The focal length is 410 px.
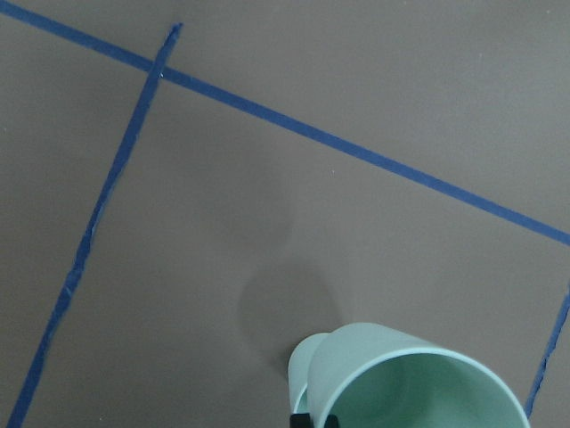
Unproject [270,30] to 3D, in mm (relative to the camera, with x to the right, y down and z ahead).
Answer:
(-12, -145, 324)

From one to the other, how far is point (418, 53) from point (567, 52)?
14.2 centimetres

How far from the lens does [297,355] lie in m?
0.312

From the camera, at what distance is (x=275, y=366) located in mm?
330

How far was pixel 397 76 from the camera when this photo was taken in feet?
1.116

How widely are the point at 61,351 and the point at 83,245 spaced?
80 millimetres

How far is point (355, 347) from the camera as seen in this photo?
201mm

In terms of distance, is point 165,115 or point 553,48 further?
point 553,48

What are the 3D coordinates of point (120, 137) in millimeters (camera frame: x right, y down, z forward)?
(-123, -58, 308)

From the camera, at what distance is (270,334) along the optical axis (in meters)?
0.329

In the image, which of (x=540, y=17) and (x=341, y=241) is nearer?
(x=341, y=241)

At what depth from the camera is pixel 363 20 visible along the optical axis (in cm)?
33.5

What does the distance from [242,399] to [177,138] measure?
0.687ft

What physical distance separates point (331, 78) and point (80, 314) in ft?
0.867

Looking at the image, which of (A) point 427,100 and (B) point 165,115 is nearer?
(B) point 165,115

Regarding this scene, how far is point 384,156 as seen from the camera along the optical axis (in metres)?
0.340

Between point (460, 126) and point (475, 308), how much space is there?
0.155 metres

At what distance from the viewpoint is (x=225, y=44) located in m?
0.319

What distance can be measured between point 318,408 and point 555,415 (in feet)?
1.049

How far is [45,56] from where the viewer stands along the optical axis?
0.299 metres

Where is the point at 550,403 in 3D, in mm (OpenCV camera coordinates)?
(238, 167, 368)
